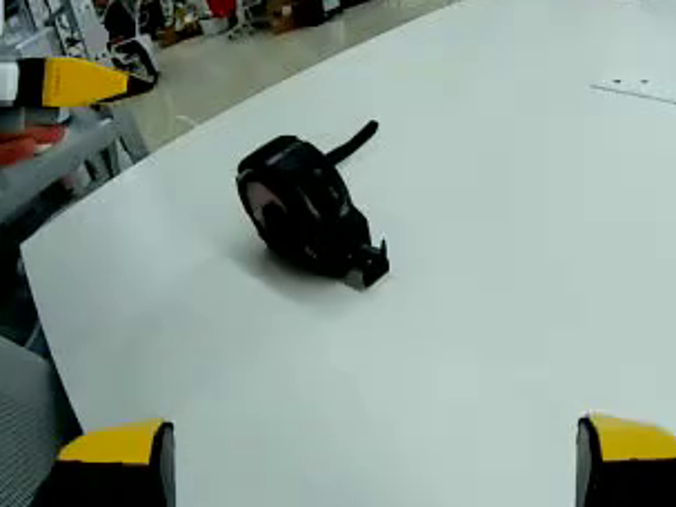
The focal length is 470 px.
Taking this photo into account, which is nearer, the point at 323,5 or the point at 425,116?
the point at 425,116

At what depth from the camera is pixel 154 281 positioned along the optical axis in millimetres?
374

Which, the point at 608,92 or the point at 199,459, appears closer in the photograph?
the point at 199,459

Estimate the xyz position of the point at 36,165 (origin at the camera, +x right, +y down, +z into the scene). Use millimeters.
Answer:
(-705, -180, 918)

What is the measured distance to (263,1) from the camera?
4.723 meters

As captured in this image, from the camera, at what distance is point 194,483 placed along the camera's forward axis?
8.87 inches

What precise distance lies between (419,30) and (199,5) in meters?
5.595

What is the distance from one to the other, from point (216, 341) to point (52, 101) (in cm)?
18.2

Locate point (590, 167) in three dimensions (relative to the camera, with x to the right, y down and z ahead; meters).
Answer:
(0.210, -0.068, 0.348)

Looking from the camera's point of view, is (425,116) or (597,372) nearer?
(597,372)

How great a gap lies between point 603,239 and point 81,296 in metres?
0.430

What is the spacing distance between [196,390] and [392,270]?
0.152 m

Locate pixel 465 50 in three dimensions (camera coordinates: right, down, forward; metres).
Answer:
(0.192, -0.308, 0.648)

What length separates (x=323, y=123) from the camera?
1.769ft

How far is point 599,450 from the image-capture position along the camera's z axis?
0.086 meters

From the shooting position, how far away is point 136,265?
15.81 inches

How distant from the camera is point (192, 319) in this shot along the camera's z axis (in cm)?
32.9

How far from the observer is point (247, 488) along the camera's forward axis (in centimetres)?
21.7

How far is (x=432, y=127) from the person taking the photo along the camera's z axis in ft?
1.535

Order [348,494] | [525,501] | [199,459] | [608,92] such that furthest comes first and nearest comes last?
[608,92], [199,459], [348,494], [525,501]

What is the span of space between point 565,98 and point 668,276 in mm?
284

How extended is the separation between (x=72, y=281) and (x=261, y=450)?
11.37 inches

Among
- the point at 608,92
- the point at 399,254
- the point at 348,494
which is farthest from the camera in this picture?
the point at 608,92
